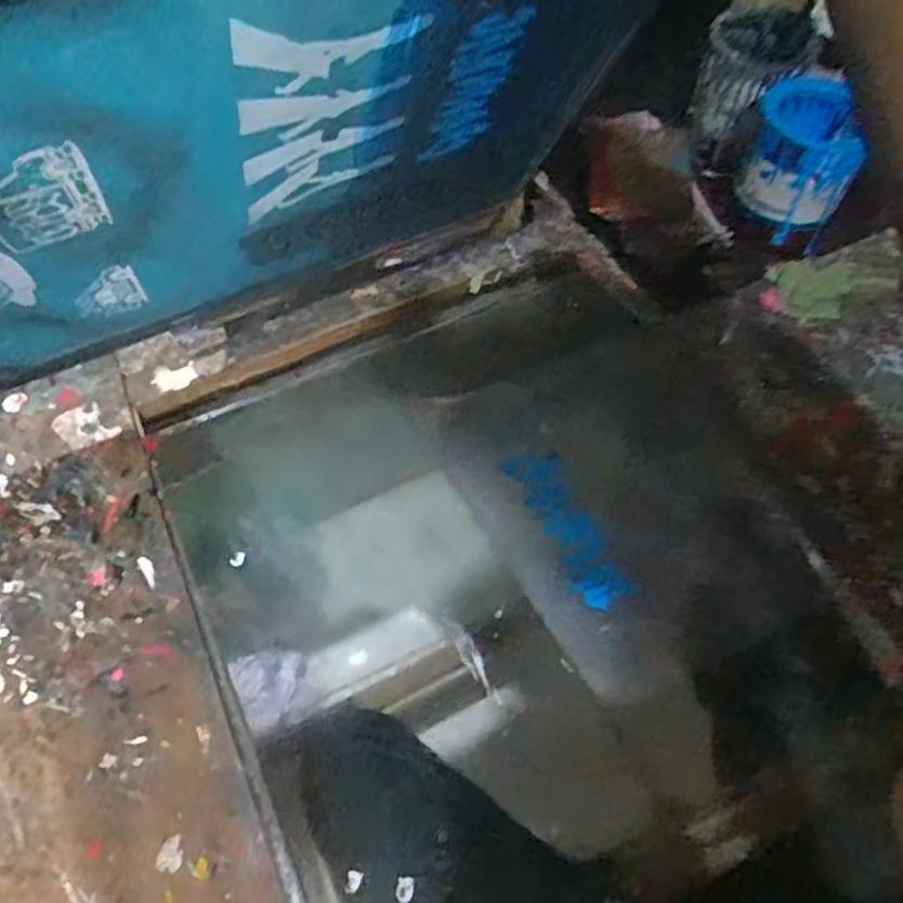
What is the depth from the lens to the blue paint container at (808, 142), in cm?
73.8
